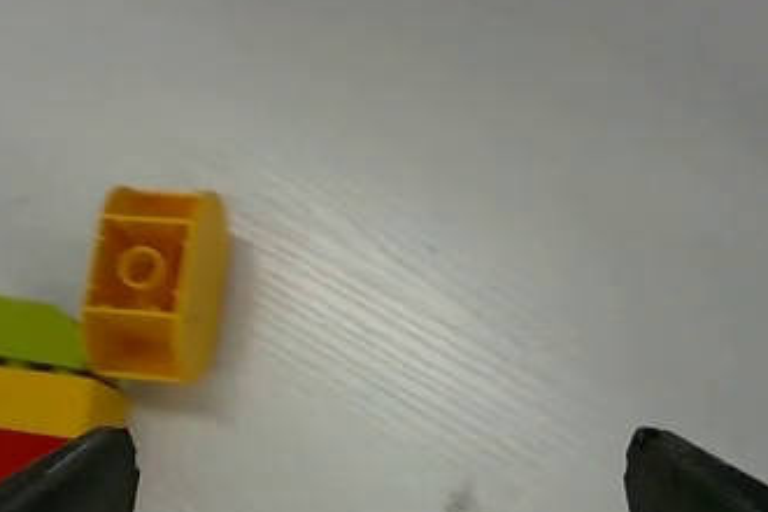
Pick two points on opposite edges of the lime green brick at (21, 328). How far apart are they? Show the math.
True span ≈ 1.9 cm
Opposite edges: (16, 362), (25, 302)
Apparent span = √((25 - 16)² + (362 - 302)²) = 61 px
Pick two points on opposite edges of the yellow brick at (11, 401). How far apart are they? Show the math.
True span ≈ 1.8 cm
Opposite edges: (8, 427), (16, 369)
Apparent span = √((16 - 8)² + (427 - 369)²) = 59 px
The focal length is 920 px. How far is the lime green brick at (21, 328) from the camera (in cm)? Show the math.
Distance = focal length · true span / apparent span = 920 · 1.9 / 61 = 28.7 cm
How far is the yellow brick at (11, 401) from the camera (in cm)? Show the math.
Distance = focal length · true span / apparent span = 920 · 1.8 / 59 = 28.1 cm
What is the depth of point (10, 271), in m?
0.325
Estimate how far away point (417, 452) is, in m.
0.294
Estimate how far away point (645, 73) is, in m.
0.321
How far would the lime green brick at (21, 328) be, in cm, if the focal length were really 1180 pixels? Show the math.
Distance = focal length · true span / apparent span = 1180 · 1.9 / 61 = 36.8 cm
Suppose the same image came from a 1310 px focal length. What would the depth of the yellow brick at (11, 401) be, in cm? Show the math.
Distance = focal length · true span / apparent span = 1310 · 1.8 / 59 = 40.0 cm
